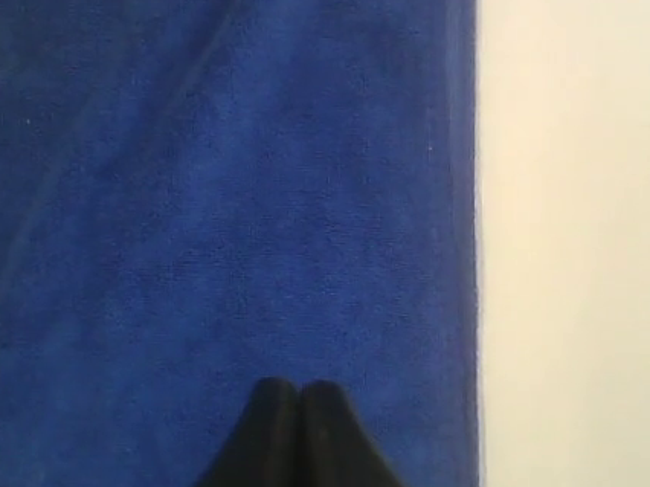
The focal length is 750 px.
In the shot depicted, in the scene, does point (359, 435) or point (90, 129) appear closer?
point (359, 435)

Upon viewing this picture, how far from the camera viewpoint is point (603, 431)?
0.721ft

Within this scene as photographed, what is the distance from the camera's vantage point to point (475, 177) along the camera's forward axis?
229 mm

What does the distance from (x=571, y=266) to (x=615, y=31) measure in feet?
0.244

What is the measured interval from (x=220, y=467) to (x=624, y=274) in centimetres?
17.1

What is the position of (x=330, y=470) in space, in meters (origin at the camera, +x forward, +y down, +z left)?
(0.088, 0.027, -0.001)

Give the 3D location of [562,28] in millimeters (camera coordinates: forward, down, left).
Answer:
(239, -67, -74)

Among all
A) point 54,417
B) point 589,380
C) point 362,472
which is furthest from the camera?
point 589,380

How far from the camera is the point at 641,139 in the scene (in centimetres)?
23.1

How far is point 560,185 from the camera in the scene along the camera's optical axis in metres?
0.232

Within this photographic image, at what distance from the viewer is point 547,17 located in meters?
0.240

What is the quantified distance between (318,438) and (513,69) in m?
0.174

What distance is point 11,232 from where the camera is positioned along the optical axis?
7.83 inches

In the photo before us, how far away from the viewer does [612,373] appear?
8.74 inches

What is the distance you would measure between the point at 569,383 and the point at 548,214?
5.0cm

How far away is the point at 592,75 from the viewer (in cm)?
23.5

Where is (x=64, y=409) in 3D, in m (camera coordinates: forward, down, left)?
(0.189, 0.042, 0.066)

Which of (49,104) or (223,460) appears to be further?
(49,104)

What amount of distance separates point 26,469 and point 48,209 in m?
0.067

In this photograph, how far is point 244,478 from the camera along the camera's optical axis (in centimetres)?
8.6

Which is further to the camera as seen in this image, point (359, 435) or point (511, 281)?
point (511, 281)

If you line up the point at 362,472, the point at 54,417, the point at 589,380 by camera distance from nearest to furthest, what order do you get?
the point at 362,472
the point at 54,417
the point at 589,380

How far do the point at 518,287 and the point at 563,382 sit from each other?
1.18 inches
